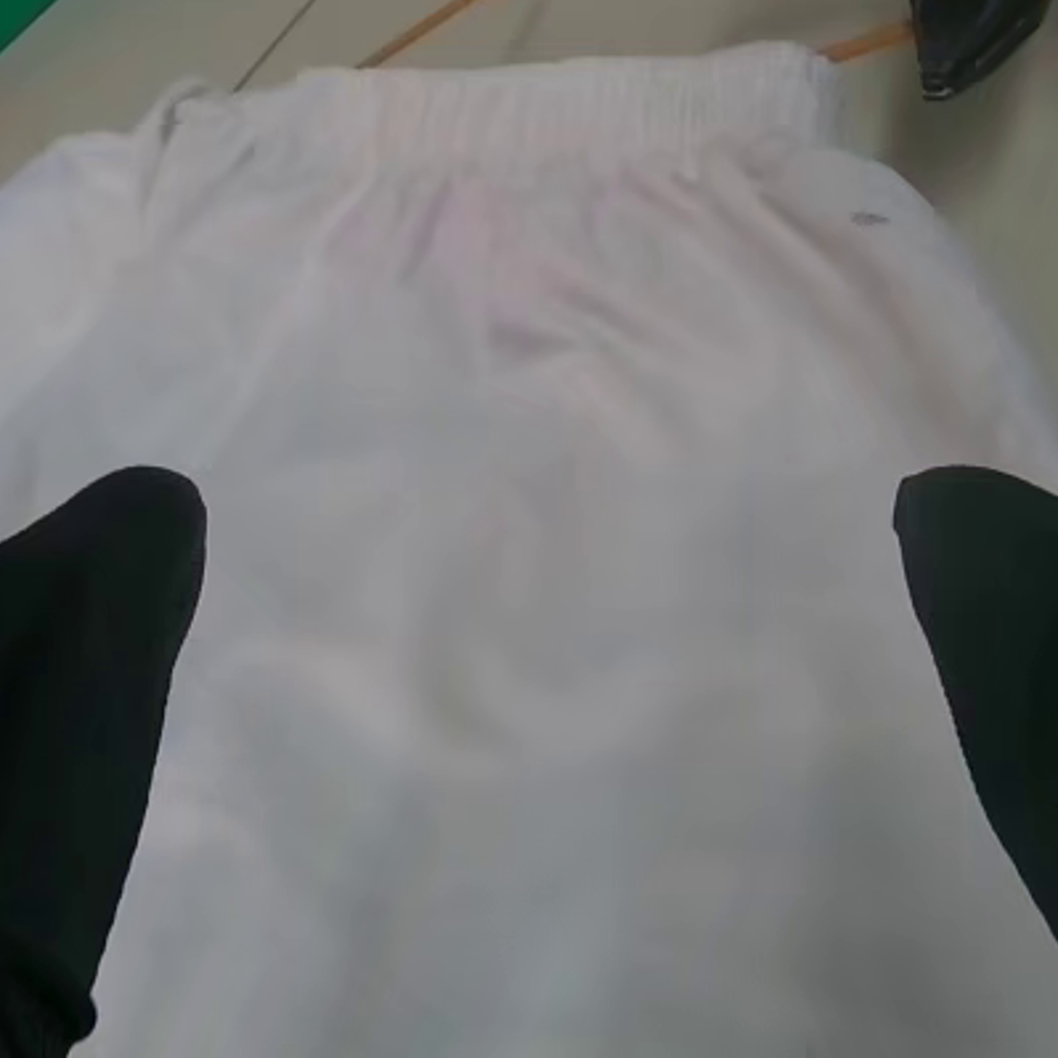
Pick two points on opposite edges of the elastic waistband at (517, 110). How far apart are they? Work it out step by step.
Real span: about 19.5 cm
Edge pixels: (264, 126), (839, 90)
Apparent span = sqrt((839 - 264)^2 + (126 - 90)^2) = 576 px
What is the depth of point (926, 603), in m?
0.095
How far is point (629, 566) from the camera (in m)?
0.216
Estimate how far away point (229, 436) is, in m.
0.284
